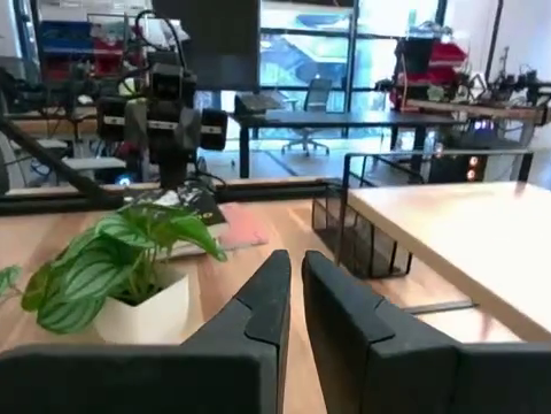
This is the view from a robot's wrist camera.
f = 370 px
Need depth of the board located at (478,248) from the camera.
A: 23.7 cm B: 13.9 cm C: 40.4 cm
Answer:
A: 23.7 cm
Is distance camera to point (172,230) smaller than 20 cm?
A: No B: Yes
Answer:
A: No
camera to point (18,202) distance pls
A: 33.0 cm B: 70.5 cm
Answer:
B: 70.5 cm
Estimate how far the board located at (478,248) lies from point (344,389) in the physical scene.
A: 9.7 cm B: 20.5 cm C: 43.2 cm
Answer:
B: 20.5 cm
How far away does point (403,332) sit from the point where this was shot?
A: 3.4 cm B: 6.2 cm
Answer:
B: 6.2 cm
Is it more than 100 cm from the camera to point (169,139)?
A: No B: Yes
Answer:
A: No
